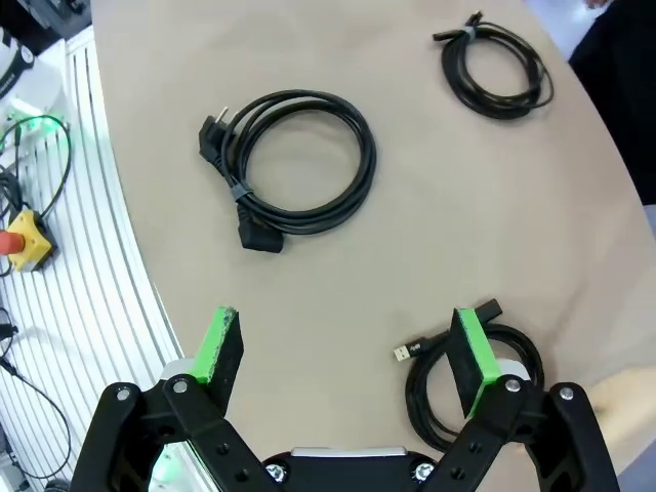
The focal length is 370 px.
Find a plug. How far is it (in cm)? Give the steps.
Position in the image: (258, 238)
Endpoints: (238, 224), (279, 251)
Size in pixels = sqrt((279 - 238)**2 + (251 - 224)**2) = 49 px
Real size ~ 4.7 cm
Depth = focal length * real size / size in pixels = 370 * 4.7 / 49 = 35.5 cm
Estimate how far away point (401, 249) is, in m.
0.37
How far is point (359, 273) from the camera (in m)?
0.36
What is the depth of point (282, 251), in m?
0.37
